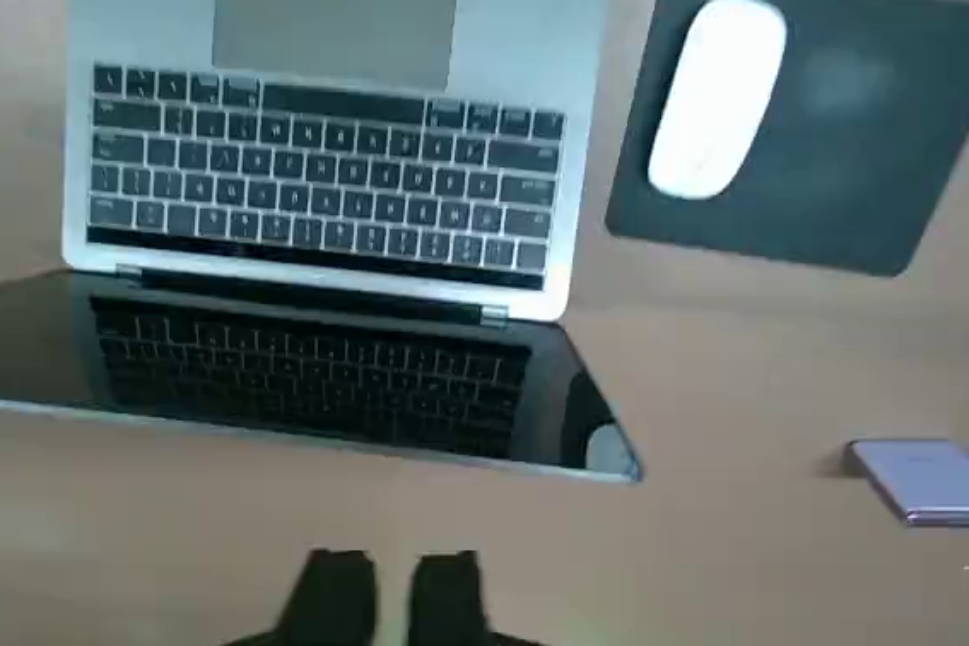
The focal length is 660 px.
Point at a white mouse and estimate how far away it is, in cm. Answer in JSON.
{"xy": [715, 98], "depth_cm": 39.9}
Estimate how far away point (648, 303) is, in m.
0.482
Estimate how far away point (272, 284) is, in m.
0.409
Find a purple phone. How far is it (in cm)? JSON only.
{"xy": [920, 481], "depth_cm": 47.6}
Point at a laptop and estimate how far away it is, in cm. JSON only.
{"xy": [328, 168], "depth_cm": 39.1}
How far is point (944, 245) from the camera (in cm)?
44.7
